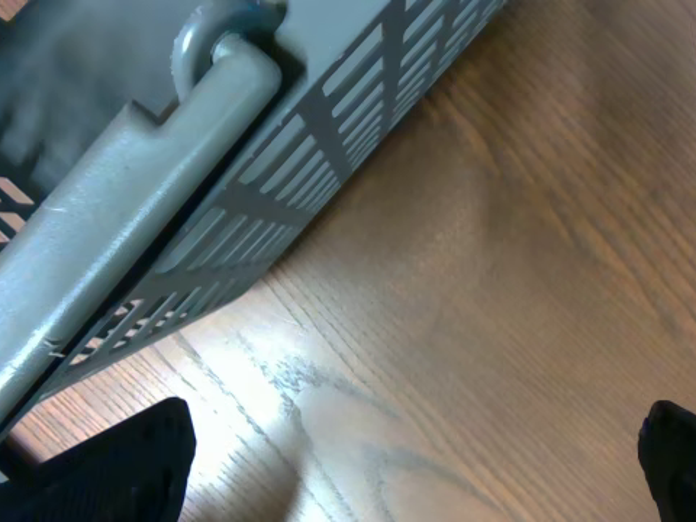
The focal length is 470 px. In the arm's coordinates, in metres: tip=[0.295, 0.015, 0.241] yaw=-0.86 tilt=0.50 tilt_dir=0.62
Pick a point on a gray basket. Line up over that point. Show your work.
Gray basket: at (141, 247)
Where the gripper would land: (394, 322)
Error right in the picture ≈ -0.060 m
Error up in the picture ≈ 0.037 m
Picture right, in the arm's axes = (cos(yaw), sin(yaw)) = (cos(-0.86), sin(-0.86)) = (0.652, -0.758)
Picture up, in the arm's axes = (-sin(yaw), cos(yaw)) = (0.758, 0.652)
Move = error right × picture right + error up × picture up = -0.060 × (0.652, -0.758) + 0.037 × (0.758, 0.652) = (-0.011, 0.070) m
New position = tip + move = (0.295, 0.015) + (-0.011, 0.070) = (0.284, 0.085) m
Length of the move = √((-0.011)² + 0.070²) = 0.071 m
Lined up already (within 0.02 m)? 0.071 ≥ 0.02, so no
